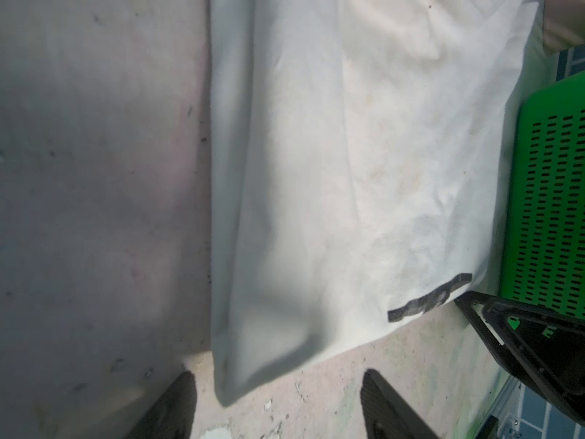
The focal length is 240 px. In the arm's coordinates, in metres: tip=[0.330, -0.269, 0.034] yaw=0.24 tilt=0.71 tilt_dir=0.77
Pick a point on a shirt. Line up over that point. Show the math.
Shirt: at (334, 191)
Spot straight below the gripper: (242, 350)
Gap right in the image: about 0.029 m
Gap up in the image: about 0.068 m
Image right, in the arm's axes = (cos(yaw), sin(yaw)) = (cos(0.24), sin(0.24)) = (0.971, 0.238)
Image up, in the arm's axes = (-sin(yaw), cos(yaw)) = (-0.238, 0.971)
Move = gap right * image right + gap up * image up = 0.029 * (0.971, 0.238) + 0.068 * (-0.238, 0.971) = (0.012, 0.073) m
New position = tip + move = (0.330, -0.269) + (0.012, 0.073) = (0.342, -0.196) m
Length of the move = sqrt(0.012^2 + 0.073^2) = 0.074 m
Lined up before moving (within 0.02 m)? 0.074 >= 0.02, so no
